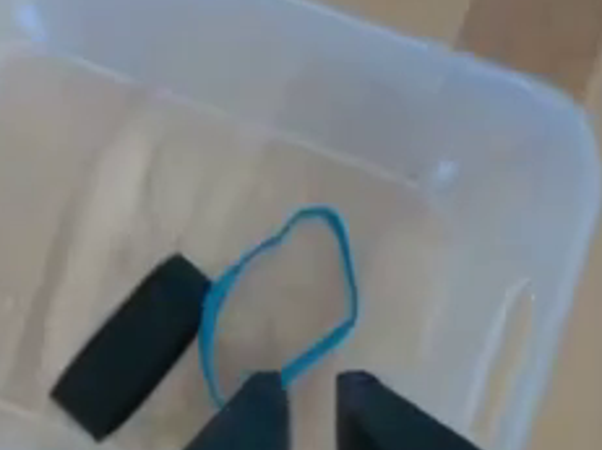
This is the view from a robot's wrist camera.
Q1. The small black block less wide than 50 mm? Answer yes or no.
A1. Yes.

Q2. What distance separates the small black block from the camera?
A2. Around 256 mm.

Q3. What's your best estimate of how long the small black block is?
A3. Around 60 mm.

